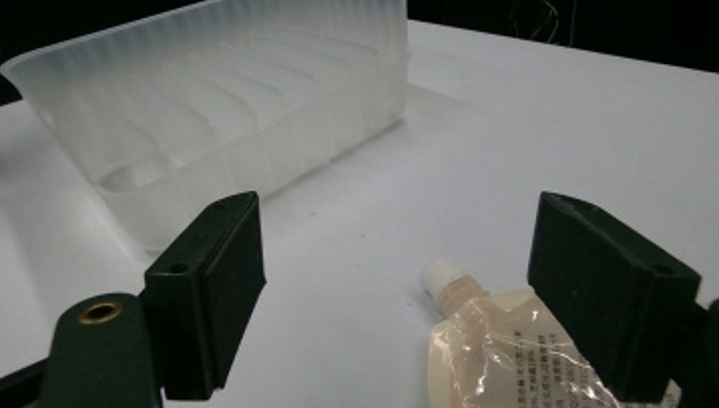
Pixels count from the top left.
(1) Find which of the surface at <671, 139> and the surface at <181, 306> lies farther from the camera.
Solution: Comparing the surface at <181, 306> and the surface at <671, 139>, the more distant object is the surface at <671, 139>.
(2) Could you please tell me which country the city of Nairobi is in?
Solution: Nairobi is in Kenya.
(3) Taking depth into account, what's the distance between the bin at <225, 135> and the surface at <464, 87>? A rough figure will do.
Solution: The surface at <464, 87> lies at a distance from the bin at <225, 135> of about 23 centimetres.
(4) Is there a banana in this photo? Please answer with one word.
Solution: No
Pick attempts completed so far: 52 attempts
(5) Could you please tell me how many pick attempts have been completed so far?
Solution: So far, 52 attempts have been completed.
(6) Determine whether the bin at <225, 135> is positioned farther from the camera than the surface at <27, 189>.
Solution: No
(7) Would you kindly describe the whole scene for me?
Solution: Two dark gripper jaws reach over a white surface. A translucent plastic bin with ribbed sides stands at the upper left, and a shiny pouch with a white cap and printed text lies at the lower right. The background beyond the surface is dark.
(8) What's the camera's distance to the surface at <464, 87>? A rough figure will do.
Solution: From the look of it, the surface at <464, 87> is 38 centimetres from the camera.
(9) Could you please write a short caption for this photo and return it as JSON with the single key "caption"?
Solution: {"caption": "A gripper's dark jaws over a white surface with a translucent bin and a capped pouch"}
